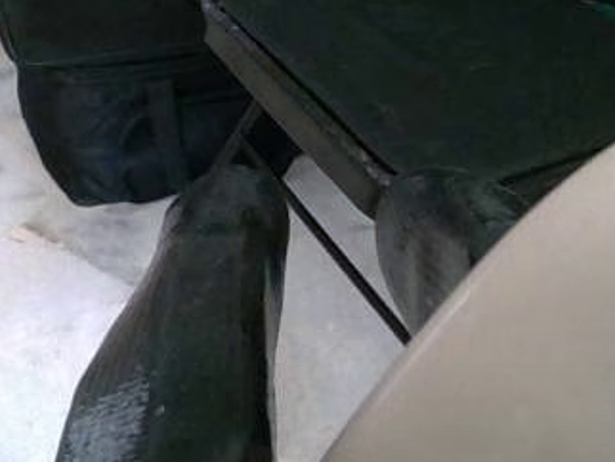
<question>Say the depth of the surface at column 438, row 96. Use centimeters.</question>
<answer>About 63.8 centimeters</answer>
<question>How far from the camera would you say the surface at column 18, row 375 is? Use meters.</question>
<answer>About 0.871 meters</answer>
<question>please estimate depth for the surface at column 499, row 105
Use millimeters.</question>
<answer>About 641 millimeters</answer>
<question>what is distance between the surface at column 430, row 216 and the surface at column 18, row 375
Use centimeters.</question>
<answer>About 86.3 centimeters</answer>
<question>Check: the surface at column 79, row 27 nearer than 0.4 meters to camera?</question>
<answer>No</answer>
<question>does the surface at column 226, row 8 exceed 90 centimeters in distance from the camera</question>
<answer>No</answer>
